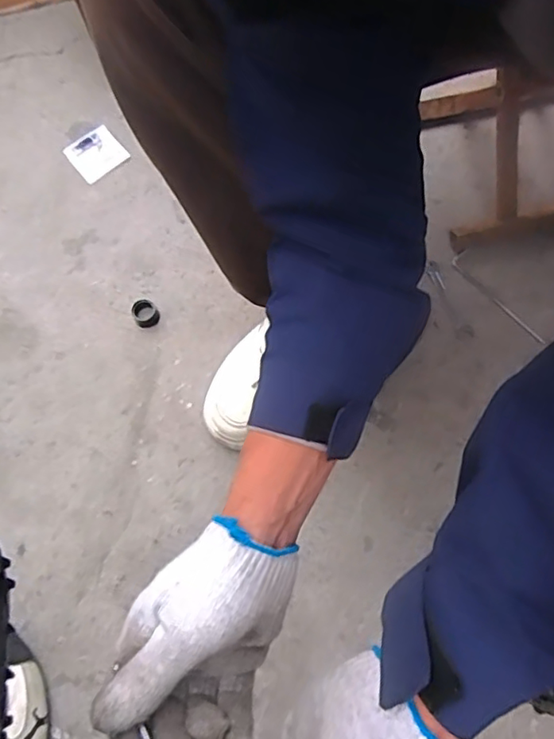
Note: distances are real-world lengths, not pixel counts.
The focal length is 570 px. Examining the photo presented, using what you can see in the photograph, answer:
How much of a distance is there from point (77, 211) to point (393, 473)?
560mm

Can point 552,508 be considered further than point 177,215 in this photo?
No

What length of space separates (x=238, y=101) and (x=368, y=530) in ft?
1.63

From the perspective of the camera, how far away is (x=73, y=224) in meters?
0.80

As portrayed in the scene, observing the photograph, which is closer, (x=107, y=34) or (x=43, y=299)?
(x=107, y=34)

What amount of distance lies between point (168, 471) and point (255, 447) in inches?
13.12

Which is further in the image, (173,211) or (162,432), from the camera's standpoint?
(173,211)

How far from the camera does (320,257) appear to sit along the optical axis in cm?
36.1

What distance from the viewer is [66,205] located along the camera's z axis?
809 mm

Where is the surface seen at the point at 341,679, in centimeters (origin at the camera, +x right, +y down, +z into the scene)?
(3.5, 16.9, 31.9)

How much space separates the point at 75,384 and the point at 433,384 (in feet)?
1.48

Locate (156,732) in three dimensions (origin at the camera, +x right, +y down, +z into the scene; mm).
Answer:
(-67, 203, 332)

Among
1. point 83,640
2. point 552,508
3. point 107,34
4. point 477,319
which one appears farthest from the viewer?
point 477,319

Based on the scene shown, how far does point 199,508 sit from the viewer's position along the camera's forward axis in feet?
2.19

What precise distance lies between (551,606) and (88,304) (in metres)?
0.66

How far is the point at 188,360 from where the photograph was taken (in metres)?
0.73

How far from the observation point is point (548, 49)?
0.990 ft

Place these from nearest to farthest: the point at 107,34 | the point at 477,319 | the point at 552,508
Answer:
the point at 552,508 → the point at 107,34 → the point at 477,319

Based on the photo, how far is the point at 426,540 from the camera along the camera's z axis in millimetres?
647

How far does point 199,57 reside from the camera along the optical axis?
1.055 ft

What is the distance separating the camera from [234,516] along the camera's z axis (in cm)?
37.0

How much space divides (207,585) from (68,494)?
1.290 feet

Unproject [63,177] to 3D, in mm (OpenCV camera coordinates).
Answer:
(-309, -278, 822)
